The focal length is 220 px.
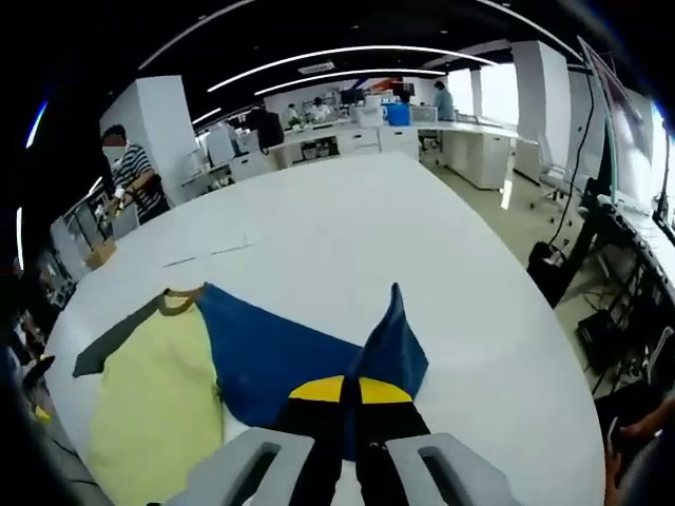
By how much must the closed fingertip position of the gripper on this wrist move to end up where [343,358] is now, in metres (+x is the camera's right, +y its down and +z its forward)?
(-0.015, 0.029, 0.078)

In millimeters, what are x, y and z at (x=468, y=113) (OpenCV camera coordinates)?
(2552, -3319, 3268)

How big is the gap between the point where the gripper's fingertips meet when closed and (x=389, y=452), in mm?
81

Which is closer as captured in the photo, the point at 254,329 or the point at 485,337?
the point at 485,337

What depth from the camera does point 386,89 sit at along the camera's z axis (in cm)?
389.4

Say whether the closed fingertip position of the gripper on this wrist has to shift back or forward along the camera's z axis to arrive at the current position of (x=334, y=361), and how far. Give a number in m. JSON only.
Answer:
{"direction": "forward", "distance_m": 0.077}

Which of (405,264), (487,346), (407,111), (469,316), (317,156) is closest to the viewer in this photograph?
(487,346)

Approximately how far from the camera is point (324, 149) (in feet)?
13.589

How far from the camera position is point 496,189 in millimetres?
2215

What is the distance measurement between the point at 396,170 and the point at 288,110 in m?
5.637

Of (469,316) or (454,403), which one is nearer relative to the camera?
(454,403)

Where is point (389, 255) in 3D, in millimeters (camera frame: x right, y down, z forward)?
(62, -23, 316)

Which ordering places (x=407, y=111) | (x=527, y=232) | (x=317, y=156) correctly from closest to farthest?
1. (x=527, y=232)
2. (x=407, y=111)
3. (x=317, y=156)

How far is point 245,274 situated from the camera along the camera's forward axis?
0.349 m

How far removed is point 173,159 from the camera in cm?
187.6

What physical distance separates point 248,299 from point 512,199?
2.864 metres

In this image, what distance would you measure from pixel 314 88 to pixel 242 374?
622.9 centimetres

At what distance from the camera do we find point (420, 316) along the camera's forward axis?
0.733 feet

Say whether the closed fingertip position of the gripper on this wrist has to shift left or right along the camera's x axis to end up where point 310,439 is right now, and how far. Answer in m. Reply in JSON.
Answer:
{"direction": "left", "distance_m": 0.022}

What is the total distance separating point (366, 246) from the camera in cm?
34.5

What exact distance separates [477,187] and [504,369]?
2.846m

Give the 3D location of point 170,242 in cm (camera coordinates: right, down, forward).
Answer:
(-56.1, -9.2, 54.4)

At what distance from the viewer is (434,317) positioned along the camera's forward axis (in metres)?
0.217

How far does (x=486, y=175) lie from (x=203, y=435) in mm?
2966

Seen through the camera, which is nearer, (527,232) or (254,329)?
(254,329)

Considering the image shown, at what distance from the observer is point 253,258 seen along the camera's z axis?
1.249 ft

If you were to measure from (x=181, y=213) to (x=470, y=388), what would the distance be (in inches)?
43.45
